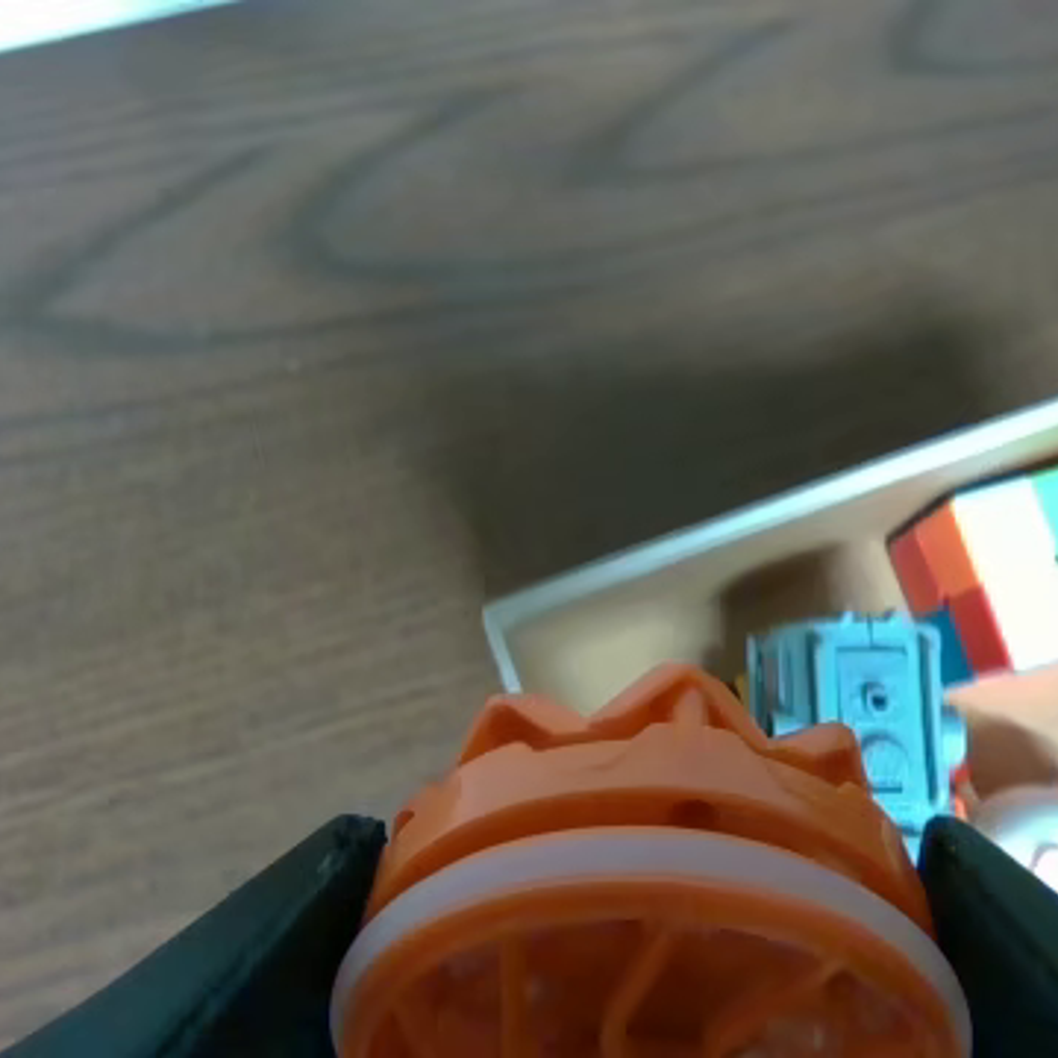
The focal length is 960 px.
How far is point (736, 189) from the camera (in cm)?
34.6
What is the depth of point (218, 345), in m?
0.31
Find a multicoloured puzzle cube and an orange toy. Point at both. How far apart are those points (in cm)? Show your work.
Multicoloured puzzle cube: pixel (1021, 562), depth ≈ 26.0 cm
Orange toy: pixel (648, 900), depth ≈ 6.9 cm
Difference across the image ≈ 10.6 cm
Depth difference = 26.0 - 6.9 = 19.1 cm
Distance = √(difference across the image² + depth difference²) = √(10.6² + 19.1²) = 21.8 cm
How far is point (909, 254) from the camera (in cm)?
34.8
